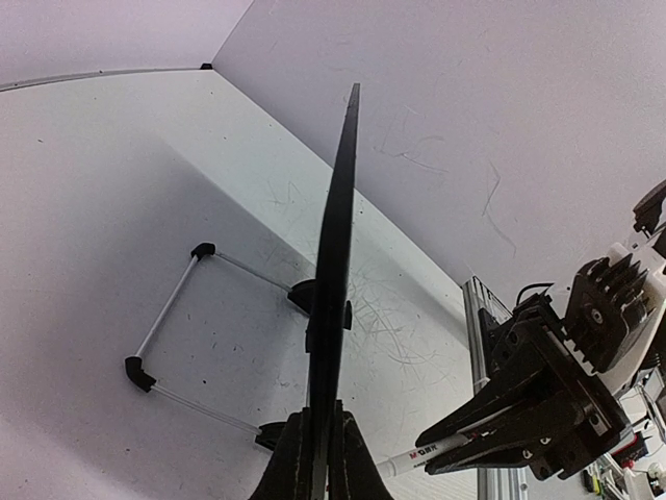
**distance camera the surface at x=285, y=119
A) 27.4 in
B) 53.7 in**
A) 27.4 in

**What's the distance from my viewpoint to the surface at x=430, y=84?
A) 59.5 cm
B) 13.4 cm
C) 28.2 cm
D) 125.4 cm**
A) 59.5 cm

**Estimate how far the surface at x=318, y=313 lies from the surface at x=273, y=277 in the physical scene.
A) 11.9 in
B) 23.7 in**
A) 11.9 in

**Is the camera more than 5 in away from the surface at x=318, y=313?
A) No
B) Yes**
A) No

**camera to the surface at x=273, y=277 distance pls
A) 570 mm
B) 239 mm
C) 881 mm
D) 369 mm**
D) 369 mm

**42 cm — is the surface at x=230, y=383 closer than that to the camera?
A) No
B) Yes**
B) Yes

